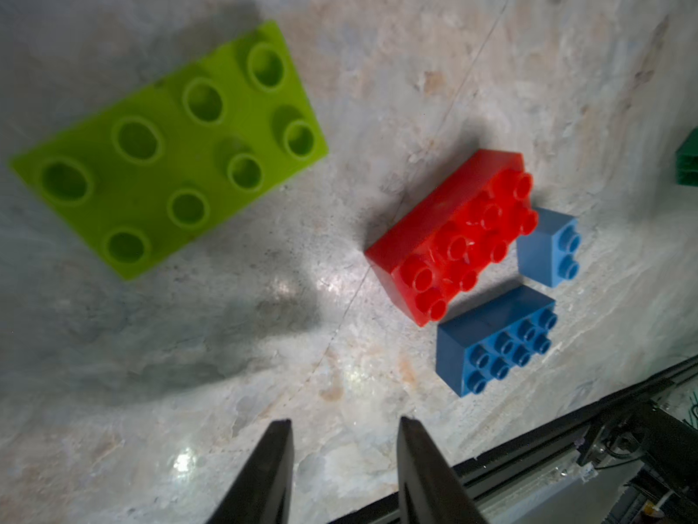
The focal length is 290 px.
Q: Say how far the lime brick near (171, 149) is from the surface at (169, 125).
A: 0.5cm
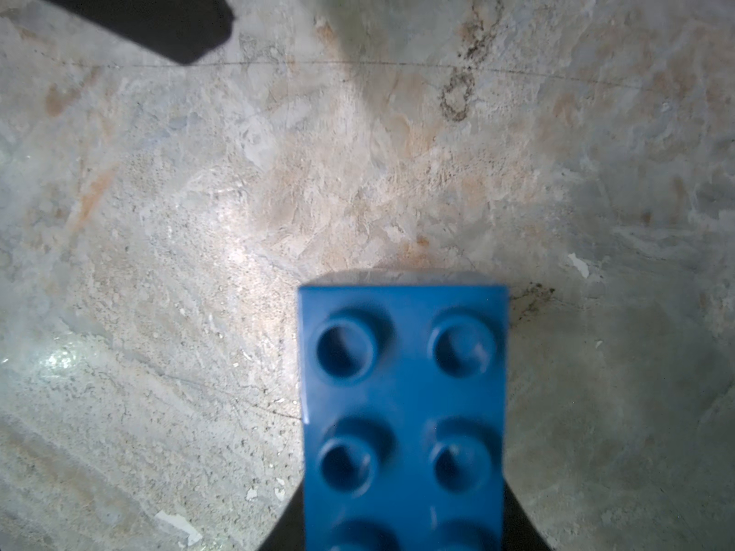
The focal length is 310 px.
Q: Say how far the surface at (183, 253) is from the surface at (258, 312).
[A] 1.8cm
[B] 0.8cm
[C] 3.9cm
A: C
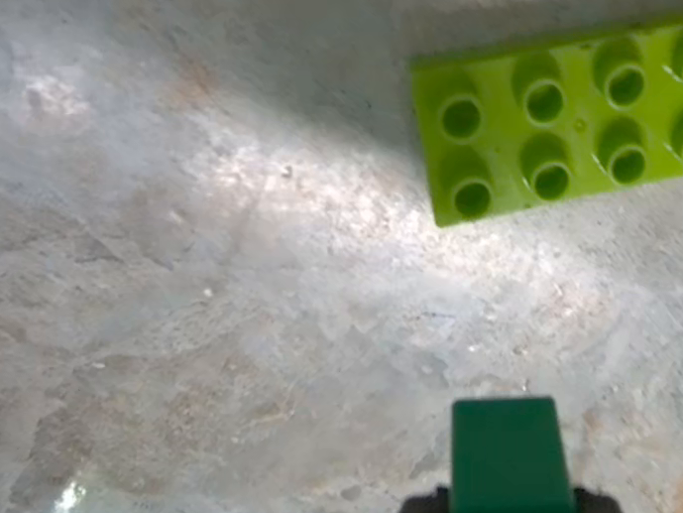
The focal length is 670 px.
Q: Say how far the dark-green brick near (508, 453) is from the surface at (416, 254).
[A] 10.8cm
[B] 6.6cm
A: B
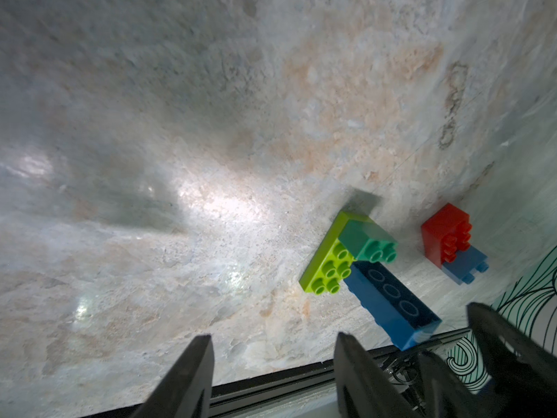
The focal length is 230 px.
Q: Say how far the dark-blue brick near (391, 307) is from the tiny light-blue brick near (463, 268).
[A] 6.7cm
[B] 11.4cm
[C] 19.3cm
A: B
